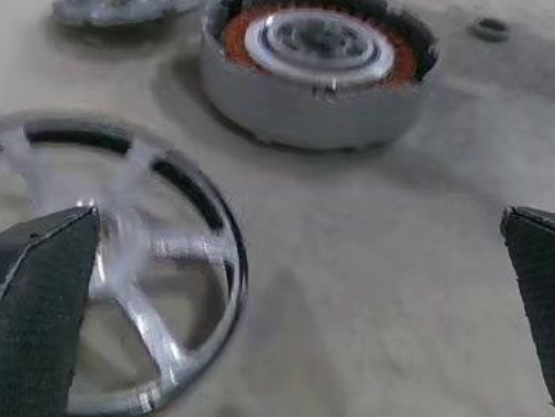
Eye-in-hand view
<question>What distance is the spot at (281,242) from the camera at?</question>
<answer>About 187 millimetres.</answer>
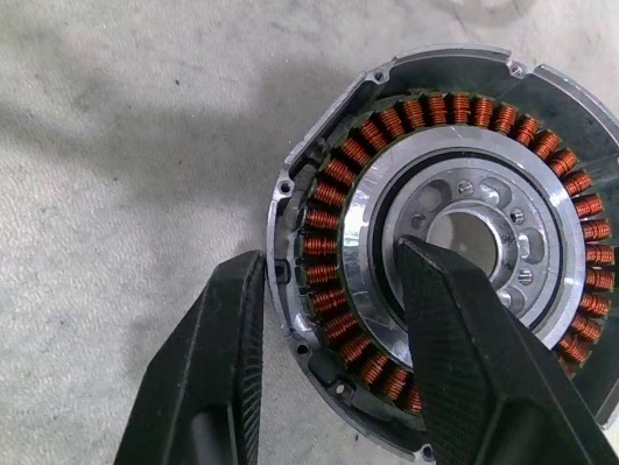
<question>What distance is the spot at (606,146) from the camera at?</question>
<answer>About 117 millimetres.</answer>
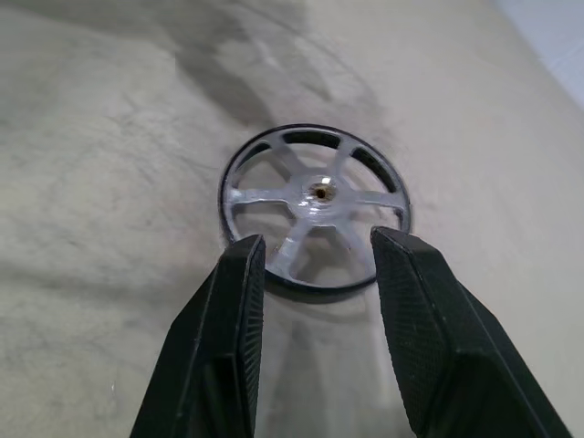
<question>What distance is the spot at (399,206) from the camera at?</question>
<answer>About 154 millimetres.</answer>
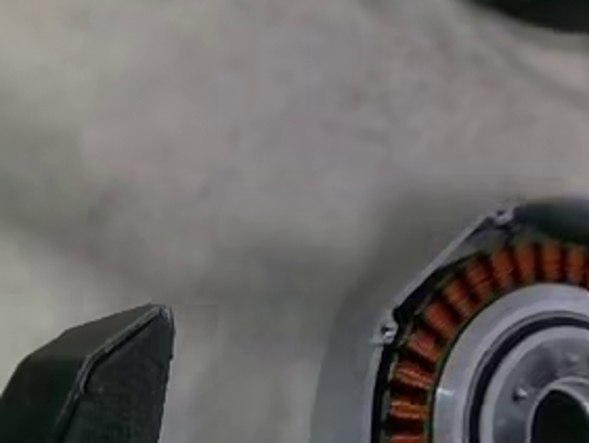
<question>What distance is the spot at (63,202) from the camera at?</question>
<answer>About 159 millimetres.</answer>
